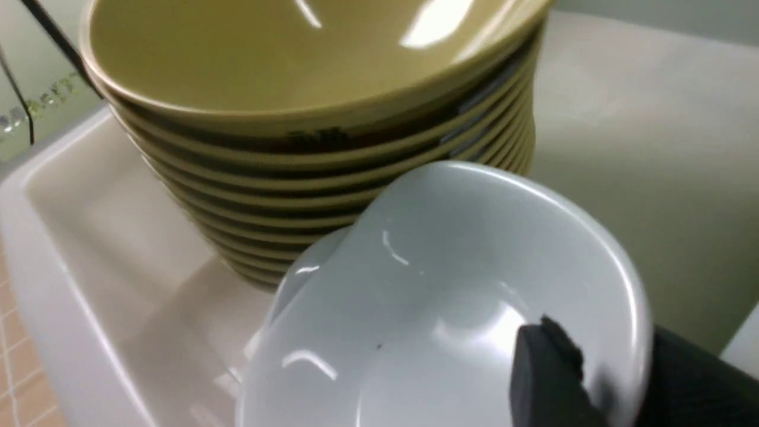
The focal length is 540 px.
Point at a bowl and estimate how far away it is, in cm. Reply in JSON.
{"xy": [301, 66], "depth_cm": 36.9}
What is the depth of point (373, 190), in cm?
23.6
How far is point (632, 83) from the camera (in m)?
0.45
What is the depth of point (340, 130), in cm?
21.1
